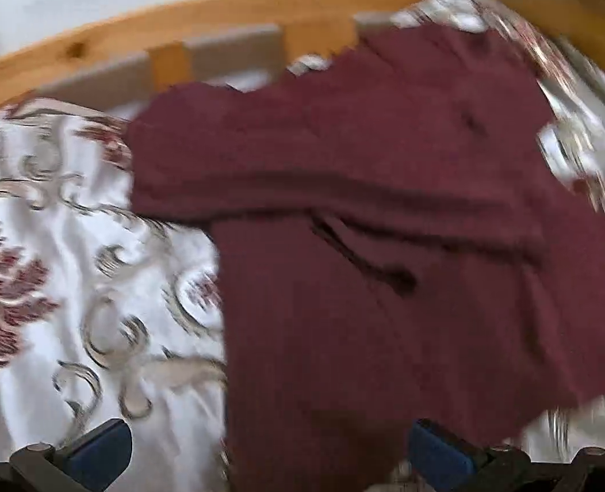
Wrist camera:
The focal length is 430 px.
depth reading for the spot at pixel (x=534, y=385): 20.3 centimeters.
the spot at pixel (x=546, y=321) depth: 24.3 centimeters.
nearest pick (the spot at pixel (x=500, y=156), the spot at pixel (x=397, y=373)): The spot at pixel (x=397, y=373).
distance camera to the spot at pixel (x=421, y=230): 31.1 centimeters.
Euclidean the spot at pixel (x=534, y=385)–the spot at pixel (x=500, y=156): 25.2 centimeters.
depth at the spot at pixel (x=150, y=235): 33.3 centimeters.
estimated depth of the spot at pixel (x=600, y=202): 34.5 centimeters.
